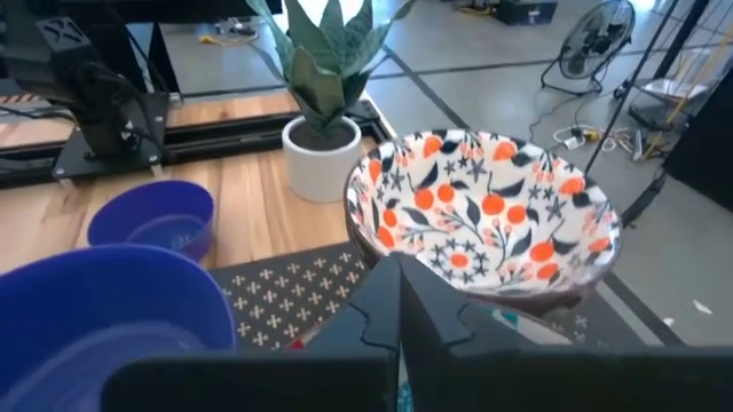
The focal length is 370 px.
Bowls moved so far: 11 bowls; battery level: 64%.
Length of the straight line joining the point at (147, 204) and the floral mini bowl @ (481, 218)?
Answer: 37.2 cm
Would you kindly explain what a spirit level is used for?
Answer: A spirit level is used to check whether a surface is perfectly horizontal or vertical.
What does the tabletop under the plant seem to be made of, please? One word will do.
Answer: Wood
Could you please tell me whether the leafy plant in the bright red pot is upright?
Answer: It's upright, but the pot is white.
Verify: the point at (239, 181) has smaller depth from the camera than the point at (293, 44). Reply YES or NO.
Answer: NO
Find the difference in distance from the camera, the point at (389, 81) versus the point at (246, 200).
Answer: 228.9 cm
As seen in the photo, which lies farther from the camera: the point at (252, 34) or the floral mini bowl @ (481, 218)?
Answer: the point at (252, 34)
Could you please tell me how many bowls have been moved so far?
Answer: 11 bowls so far.
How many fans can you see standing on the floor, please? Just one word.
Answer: One
